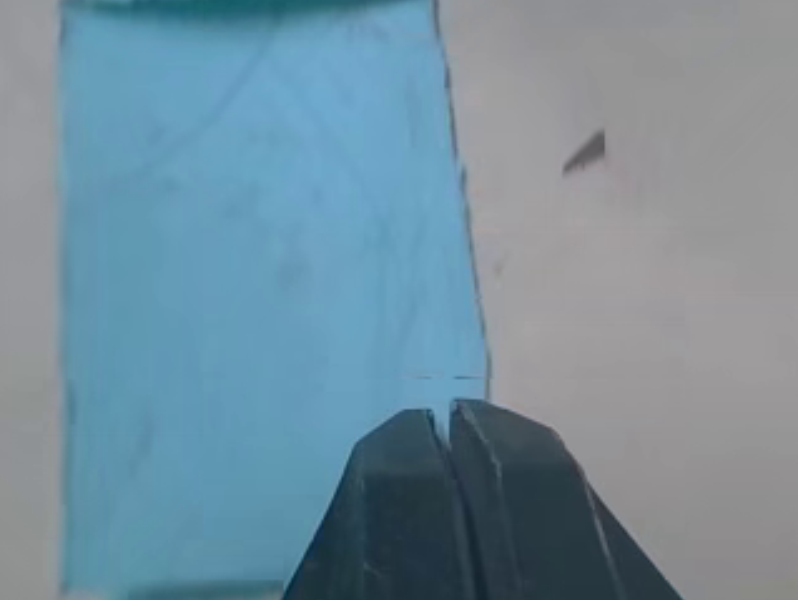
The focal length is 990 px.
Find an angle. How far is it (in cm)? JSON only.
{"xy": [252, 317], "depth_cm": 12.0}
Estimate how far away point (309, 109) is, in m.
0.132
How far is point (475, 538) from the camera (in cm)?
7.1
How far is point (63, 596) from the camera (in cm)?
11.0
